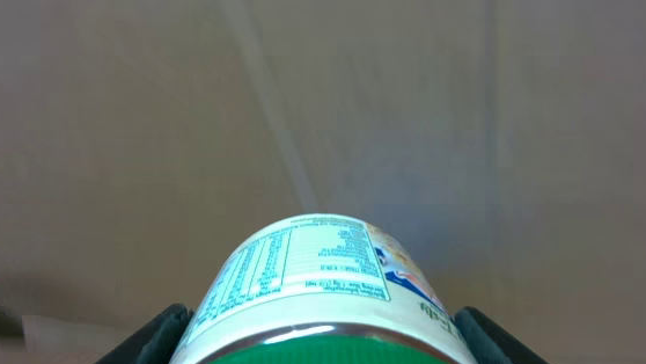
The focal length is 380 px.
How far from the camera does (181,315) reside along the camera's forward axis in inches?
3.43

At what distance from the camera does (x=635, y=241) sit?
0.253 m

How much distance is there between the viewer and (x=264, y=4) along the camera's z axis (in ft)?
0.723

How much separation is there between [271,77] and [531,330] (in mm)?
310

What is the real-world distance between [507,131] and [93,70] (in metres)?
0.289

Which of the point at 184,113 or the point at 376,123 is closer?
the point at 376,123

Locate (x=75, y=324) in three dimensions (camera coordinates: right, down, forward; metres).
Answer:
(-0.348, 0.200, 0.532)

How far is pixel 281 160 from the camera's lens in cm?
28.4

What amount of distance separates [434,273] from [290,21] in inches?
8.91

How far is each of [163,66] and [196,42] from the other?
0.110ft

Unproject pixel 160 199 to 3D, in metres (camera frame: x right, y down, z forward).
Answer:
(-0.146, 0.016, 0.341)

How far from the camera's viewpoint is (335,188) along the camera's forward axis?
288 mm

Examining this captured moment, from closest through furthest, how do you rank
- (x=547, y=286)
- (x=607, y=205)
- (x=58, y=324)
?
(x=607, y=205) < (x=547, y=286) < (x=58, y=324)

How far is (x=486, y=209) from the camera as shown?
0.268m

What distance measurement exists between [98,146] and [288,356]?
32.1 cm

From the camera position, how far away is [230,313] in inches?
2.89

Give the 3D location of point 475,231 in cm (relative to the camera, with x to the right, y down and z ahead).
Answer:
(11.6, 3.7, 28.1)

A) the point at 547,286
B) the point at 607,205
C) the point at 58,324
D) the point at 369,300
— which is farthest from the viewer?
the point at 58,324

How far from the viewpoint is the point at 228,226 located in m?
0.341

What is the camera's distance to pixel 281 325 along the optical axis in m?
0.066

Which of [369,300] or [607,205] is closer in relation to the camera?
[369,300]

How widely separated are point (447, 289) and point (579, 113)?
0.584 feet

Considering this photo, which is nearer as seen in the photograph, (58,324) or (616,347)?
(616,347)
